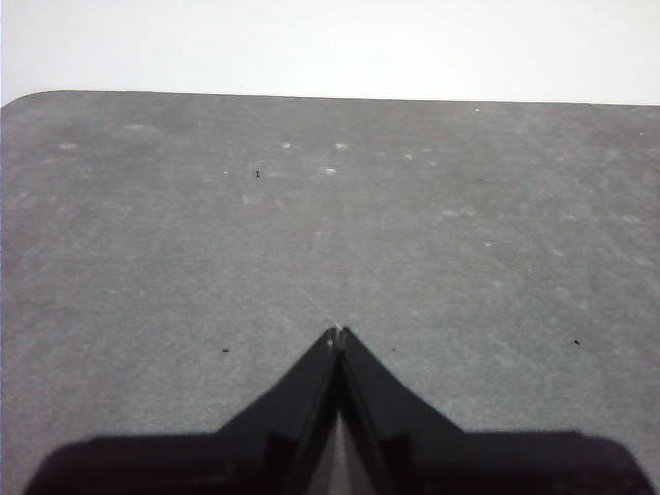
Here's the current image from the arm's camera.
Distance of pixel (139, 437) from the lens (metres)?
0.057

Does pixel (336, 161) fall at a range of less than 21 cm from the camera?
no

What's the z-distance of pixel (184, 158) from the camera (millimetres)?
502

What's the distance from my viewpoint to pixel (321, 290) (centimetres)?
32.9

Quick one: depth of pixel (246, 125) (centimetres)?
59.7

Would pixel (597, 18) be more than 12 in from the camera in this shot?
yes

